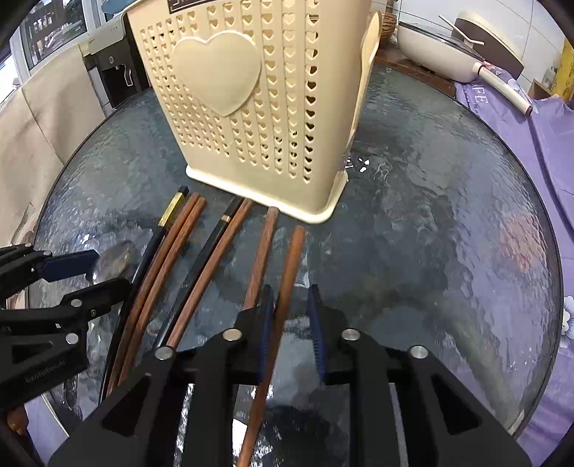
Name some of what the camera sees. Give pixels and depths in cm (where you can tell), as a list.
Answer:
- holder (252, 105): 9.7 cm
- purple floral cloth (555, 160)
- white pan (455, 43)

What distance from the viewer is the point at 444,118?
0.264m

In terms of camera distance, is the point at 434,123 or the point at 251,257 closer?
the point at 251,257

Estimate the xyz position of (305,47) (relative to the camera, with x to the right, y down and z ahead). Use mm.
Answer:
(7, -68, 62)

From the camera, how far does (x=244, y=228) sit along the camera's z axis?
0.514ft

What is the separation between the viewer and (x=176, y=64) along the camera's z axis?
87mm

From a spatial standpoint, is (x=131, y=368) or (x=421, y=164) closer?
(x=131, y=368)

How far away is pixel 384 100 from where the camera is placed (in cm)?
27.6

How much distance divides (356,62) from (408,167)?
0.158 meters

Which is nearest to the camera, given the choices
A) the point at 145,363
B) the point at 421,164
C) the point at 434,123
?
the point at 145,363

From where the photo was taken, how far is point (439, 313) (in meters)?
0.121

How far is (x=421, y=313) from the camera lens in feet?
0.402

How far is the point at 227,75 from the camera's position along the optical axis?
0.280 feet

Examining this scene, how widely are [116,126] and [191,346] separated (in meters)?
0.367

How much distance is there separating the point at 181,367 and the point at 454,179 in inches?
10.54

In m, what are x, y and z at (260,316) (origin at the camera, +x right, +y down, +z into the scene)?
(-0.012, 0.036, 0.093)

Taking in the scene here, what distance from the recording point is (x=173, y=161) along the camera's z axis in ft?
0.658

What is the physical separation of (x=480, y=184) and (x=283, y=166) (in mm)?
234
